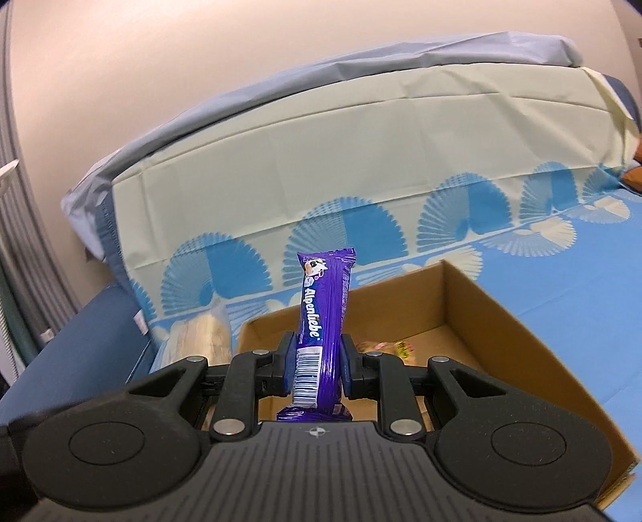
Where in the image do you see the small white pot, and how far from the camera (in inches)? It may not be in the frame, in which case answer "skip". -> skip
Compute the depth of the purple Alpenliebe candy stick near (323, 317) in camera coordinates. It may not be in the frame, in which case answer "skip". -> ~5.5 inches
Depth estimate for pixel (123, 333), please. -> ~20.6 inches
What's the 3D distance pixel (201, 218) to pixel (546, 329)? -> ~27.0 inches
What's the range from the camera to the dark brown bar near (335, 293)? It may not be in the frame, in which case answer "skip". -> skip
